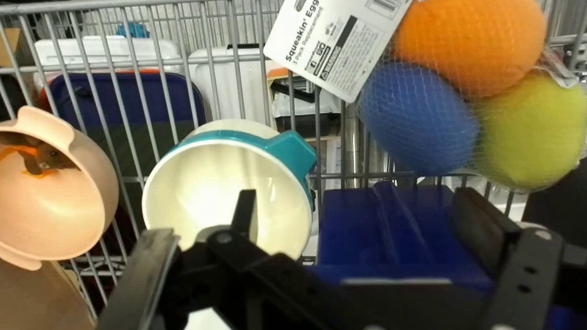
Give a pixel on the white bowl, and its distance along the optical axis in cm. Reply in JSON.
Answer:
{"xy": [212, 186], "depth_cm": 31.3}

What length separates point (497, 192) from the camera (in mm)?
302

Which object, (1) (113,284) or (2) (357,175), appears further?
(1) (113,284)

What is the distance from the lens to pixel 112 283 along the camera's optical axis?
1.275ft

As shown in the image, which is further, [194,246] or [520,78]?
[520,78]

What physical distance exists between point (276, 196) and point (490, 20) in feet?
0.624

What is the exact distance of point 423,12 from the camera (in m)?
0.207

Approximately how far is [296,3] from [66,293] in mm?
368

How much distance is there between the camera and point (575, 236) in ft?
0.856

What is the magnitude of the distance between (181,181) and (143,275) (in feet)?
0.715

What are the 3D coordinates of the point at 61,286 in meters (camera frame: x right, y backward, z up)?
(-0.241, -0.371, -0.127)

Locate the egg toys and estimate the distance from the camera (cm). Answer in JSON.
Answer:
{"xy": [468, 77], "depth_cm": 21.3}

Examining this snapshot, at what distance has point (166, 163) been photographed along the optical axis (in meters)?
0.252

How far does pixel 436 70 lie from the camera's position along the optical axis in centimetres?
21.6

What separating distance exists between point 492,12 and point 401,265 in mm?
145

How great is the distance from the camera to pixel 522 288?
0.279 feet

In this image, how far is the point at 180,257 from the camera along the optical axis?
0.366ft

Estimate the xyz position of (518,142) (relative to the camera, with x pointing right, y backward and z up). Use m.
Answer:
(0.140, -0.224, 0.014)

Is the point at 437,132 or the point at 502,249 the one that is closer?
the point at 502,249
